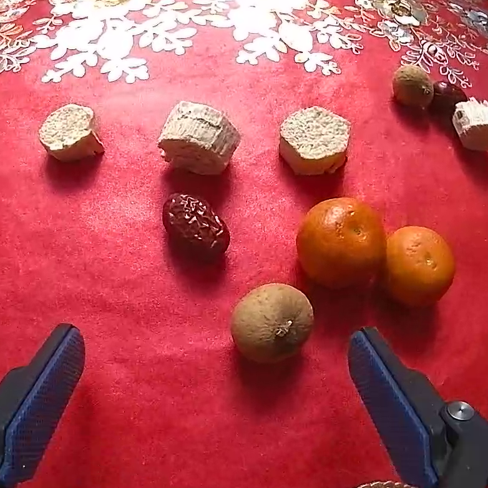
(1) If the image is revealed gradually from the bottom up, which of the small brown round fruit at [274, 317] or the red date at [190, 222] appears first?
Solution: The small brown round fruit
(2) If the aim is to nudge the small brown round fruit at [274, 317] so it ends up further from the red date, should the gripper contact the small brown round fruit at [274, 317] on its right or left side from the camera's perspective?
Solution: Left
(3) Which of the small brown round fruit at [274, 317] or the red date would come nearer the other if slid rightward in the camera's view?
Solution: The red date
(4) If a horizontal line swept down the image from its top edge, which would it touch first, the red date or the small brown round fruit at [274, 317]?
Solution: The red date
